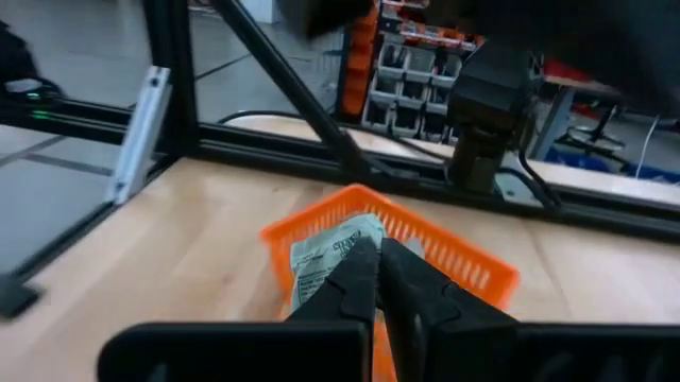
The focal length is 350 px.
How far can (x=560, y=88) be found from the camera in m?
1.989

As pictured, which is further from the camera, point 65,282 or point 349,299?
point 65,282

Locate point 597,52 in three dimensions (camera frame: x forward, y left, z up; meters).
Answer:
(0.099, -0.074, 0.041)

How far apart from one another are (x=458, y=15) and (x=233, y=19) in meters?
0.281

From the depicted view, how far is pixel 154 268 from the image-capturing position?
10.69 inches

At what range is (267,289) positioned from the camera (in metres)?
0.269

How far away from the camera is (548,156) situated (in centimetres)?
239.1

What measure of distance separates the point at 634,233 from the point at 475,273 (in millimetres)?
279

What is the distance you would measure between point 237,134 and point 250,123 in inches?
2.57

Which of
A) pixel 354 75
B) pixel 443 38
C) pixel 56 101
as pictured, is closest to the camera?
pixel 56 101

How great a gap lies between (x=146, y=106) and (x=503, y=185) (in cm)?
41.3

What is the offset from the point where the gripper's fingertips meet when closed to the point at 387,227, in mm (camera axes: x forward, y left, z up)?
(189, -29, -11)

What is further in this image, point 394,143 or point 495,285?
point 394,143

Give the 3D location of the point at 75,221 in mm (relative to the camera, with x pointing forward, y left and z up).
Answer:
(303, 236, -24)

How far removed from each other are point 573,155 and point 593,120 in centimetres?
109.1

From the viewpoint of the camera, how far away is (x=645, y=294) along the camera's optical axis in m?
0.320

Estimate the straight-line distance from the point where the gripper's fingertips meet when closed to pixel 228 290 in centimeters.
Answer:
19.0

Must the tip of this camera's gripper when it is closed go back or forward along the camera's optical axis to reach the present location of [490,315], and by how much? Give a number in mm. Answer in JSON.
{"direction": "back", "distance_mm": 49}

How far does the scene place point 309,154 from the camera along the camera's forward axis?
0.441 m

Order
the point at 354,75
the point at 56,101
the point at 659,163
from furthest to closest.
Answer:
the point at 659,163 → the point at 354,75 → the point at 56,101

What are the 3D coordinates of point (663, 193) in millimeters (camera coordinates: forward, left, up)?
(489, -460, 0)

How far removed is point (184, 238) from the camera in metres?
0.305

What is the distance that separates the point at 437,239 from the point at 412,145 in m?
0.266

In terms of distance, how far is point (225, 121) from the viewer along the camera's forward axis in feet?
1.628

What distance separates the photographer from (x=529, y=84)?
32.7cm

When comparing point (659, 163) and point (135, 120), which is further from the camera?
point (659, 163)

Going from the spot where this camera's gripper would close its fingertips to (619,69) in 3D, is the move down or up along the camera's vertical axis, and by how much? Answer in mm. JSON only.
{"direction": "up", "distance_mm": 54}
